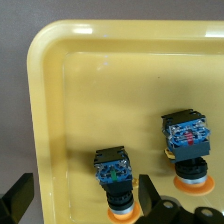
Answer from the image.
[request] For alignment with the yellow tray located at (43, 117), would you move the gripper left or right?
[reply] Should be left.
